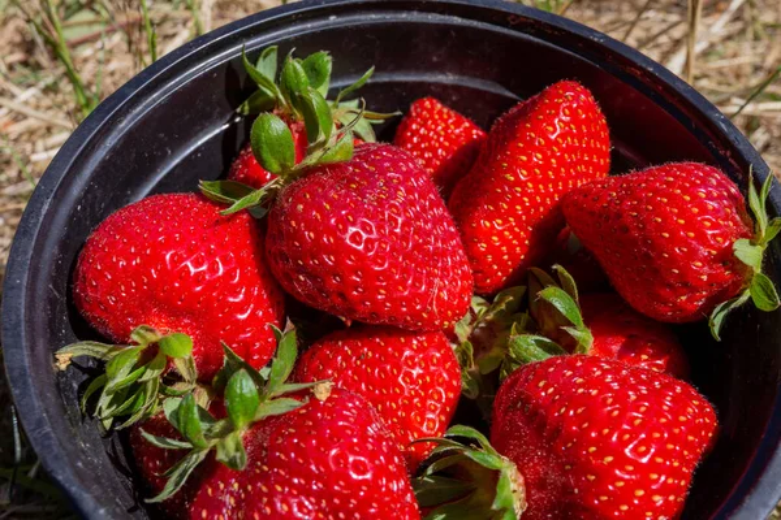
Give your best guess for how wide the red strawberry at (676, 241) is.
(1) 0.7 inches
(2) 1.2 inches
2
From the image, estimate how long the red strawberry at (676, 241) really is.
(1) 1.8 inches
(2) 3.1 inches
1
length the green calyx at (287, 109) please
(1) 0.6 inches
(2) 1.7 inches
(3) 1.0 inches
2
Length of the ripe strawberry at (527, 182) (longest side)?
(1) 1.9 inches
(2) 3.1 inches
1
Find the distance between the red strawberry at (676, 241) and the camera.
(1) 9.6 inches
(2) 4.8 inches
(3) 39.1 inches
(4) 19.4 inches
1
